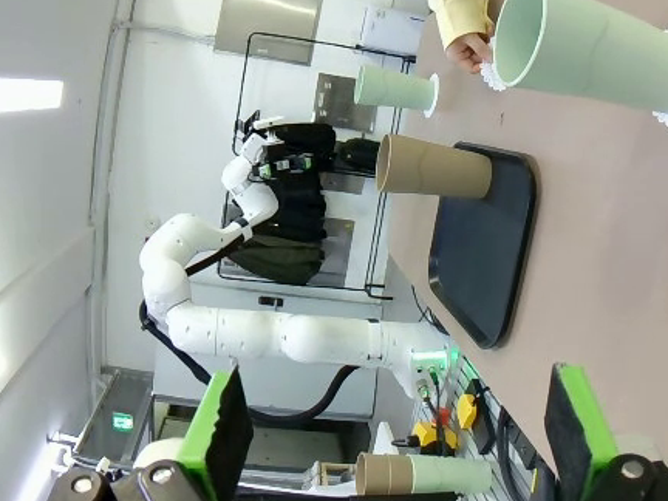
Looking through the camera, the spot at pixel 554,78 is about 0.36m away.
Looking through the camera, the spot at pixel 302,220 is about 4.36m away.
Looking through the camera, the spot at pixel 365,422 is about 5.02m away.
